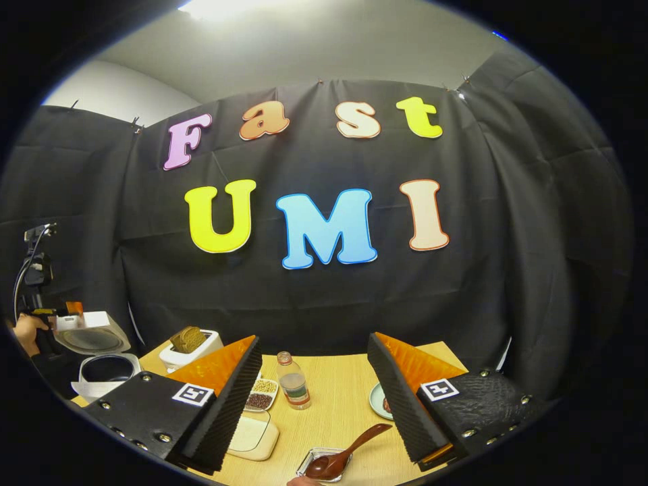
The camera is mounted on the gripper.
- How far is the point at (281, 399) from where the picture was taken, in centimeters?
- 42.4cm.
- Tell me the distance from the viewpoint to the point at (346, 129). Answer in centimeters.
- 81.2cm.
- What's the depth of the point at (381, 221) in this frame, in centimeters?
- 77.1cm.
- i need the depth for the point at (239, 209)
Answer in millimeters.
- 774mm.
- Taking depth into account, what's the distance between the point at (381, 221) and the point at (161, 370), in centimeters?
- 103.0cm.
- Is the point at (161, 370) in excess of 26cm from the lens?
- Yes.
